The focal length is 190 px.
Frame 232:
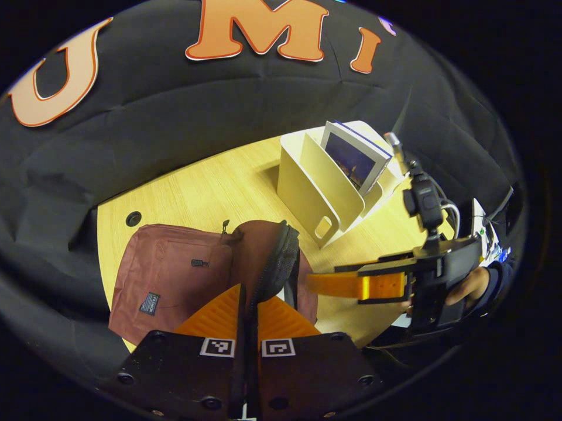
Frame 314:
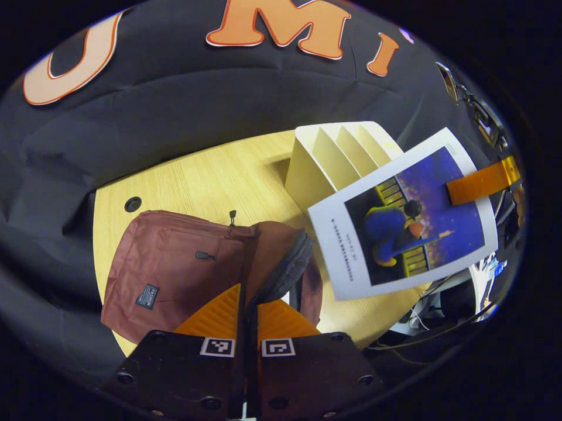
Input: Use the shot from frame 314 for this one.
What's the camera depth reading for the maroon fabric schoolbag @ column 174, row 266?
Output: 28 centimeters
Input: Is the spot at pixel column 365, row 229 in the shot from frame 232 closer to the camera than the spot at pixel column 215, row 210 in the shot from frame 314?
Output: no
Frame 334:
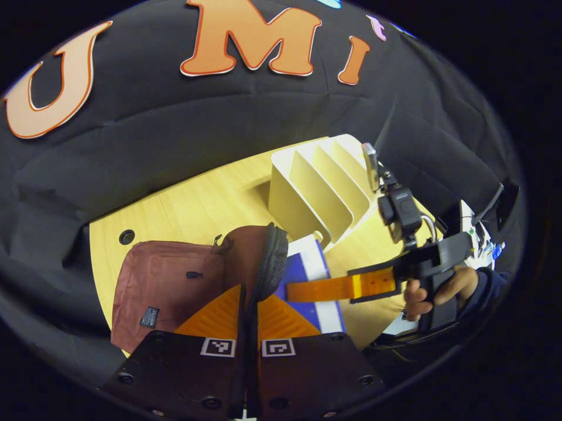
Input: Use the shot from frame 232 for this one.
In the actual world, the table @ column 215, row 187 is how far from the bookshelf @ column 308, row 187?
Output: 29 centimeters
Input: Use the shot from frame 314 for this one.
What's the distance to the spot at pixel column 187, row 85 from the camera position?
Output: 28 centimeters
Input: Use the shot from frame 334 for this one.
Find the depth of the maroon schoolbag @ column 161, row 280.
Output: 28 centimeters
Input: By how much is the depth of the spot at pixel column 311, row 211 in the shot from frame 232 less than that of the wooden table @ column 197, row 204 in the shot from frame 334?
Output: 10 centimeters
